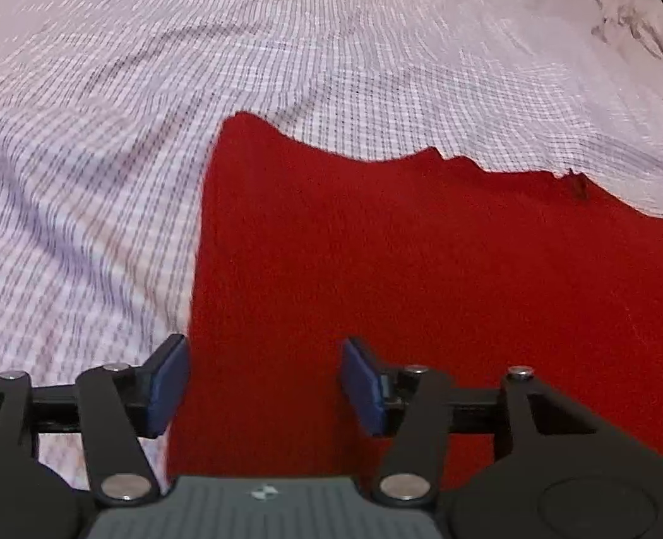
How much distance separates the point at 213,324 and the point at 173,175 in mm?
118

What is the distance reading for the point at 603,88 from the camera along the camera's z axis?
0.558 meters

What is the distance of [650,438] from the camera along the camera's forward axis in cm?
21.5

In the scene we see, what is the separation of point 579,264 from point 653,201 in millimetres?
193

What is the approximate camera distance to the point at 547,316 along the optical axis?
25.9 centimetres

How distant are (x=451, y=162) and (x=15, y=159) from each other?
0.995 ft

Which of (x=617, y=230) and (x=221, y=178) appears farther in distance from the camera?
(x=617, y=230)

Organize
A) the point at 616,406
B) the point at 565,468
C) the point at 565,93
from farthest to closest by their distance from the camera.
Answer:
the point at 565,93
the point at 616,406
the point at 565,468

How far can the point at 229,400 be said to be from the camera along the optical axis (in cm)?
18.8

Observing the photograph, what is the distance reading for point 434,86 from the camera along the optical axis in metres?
0.436

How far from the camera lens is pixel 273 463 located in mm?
169

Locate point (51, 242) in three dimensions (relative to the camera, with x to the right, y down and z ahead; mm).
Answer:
(-151, -13, 227)

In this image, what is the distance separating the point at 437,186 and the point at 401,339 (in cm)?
13.8

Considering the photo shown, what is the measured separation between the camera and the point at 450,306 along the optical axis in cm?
24.9

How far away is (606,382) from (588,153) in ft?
0.883

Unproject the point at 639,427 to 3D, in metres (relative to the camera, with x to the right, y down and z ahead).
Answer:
(0.178, 0.090, 0.218)

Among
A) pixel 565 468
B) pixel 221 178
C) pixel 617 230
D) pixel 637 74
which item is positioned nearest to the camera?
pixel 565 468

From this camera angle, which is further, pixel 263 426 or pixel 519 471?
pixel 263 426

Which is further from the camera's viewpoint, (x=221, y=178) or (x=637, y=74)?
(x=637, y=74)

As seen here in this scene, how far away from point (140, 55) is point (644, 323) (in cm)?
47.1

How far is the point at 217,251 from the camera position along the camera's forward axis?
0.241 metres

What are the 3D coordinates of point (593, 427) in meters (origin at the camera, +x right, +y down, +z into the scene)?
(0.052, 0.031, 0.079)

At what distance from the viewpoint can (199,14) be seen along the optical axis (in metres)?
0.487
